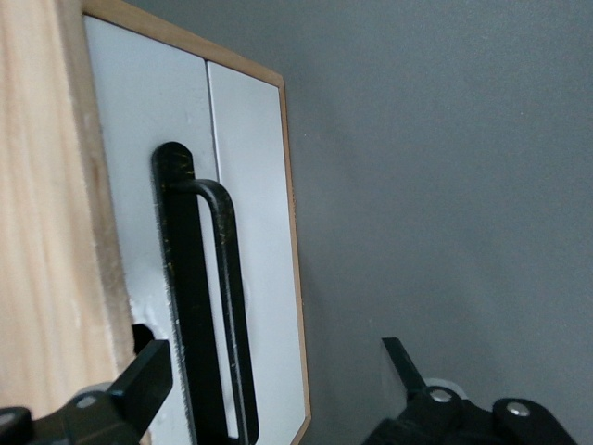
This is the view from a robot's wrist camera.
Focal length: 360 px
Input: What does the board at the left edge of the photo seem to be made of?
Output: Light, unpainted wood
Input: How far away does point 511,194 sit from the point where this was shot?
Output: 27.2 cm
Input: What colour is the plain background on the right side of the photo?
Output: Grey
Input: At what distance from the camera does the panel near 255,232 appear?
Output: 27.4 cm
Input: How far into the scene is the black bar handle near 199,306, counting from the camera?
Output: 21.0 cm
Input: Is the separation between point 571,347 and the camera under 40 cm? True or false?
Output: True
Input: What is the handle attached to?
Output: The handle is on the front of a panelled door or board with a thin border.
